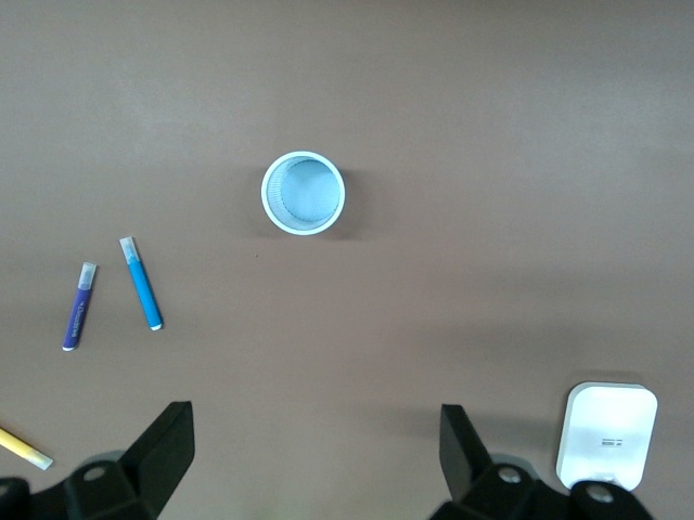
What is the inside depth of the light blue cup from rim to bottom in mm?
91 mm.
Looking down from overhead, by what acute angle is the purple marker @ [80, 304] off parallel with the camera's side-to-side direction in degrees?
70 degrees.
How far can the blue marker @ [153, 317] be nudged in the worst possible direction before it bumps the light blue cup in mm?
208 mm.
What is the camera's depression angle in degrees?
79 degrees.
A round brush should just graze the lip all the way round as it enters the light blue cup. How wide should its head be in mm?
81 mm.
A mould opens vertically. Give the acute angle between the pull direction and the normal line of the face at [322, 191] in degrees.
6 degrees.
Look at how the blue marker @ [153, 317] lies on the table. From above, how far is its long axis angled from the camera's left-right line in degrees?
74 degrees.
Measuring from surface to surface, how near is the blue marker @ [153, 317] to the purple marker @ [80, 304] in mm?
47 mm.
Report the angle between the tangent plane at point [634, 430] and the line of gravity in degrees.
89 degrees.
